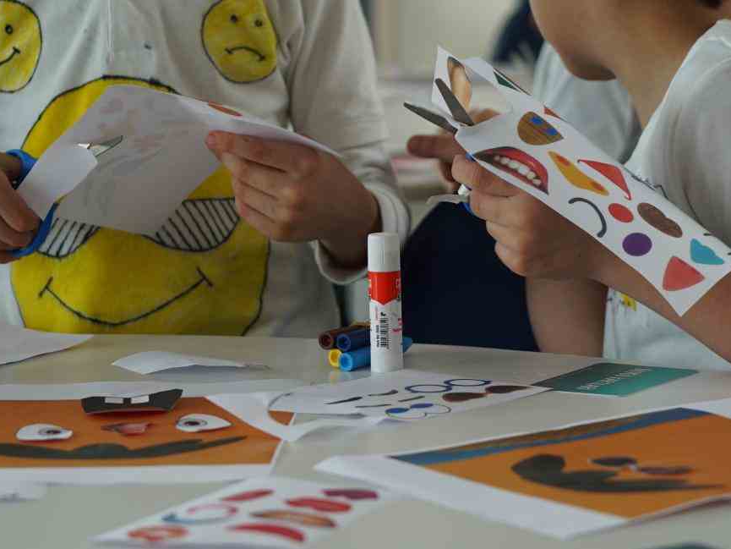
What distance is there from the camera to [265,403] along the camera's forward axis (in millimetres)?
829

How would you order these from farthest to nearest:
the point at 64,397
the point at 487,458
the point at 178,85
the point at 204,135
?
the point at 178,85, the point at 204,135, the point at 64,397, the point at 487,458

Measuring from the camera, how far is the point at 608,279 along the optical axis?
37.3 inches

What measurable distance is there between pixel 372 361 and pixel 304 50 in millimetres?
548

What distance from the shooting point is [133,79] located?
1281 millimetres

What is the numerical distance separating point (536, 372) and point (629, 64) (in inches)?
16.5

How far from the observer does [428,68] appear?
5635 mm

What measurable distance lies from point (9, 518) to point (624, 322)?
0.72 metres

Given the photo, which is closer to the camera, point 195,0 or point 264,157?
point 264,157

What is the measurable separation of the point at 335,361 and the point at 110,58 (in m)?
0.51

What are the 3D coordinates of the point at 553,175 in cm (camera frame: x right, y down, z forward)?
(14, -7, 82)

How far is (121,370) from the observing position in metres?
0.98

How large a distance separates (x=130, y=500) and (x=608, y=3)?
77 centimetres

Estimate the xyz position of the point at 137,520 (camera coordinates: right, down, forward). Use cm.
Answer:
(-12, 13, 59)

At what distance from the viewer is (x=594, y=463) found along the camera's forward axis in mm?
654

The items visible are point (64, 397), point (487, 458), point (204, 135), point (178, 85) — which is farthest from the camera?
point (178, 85)

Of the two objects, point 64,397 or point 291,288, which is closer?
point 64,397

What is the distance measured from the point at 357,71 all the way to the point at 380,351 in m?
0.54

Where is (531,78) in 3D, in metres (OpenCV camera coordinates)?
(0.51, -0.61, 3.36)

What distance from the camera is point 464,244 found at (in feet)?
4.57

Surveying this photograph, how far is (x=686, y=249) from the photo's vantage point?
0.81m

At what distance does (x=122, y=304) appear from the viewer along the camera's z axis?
1.28 meters

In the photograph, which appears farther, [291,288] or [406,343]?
[291,288]
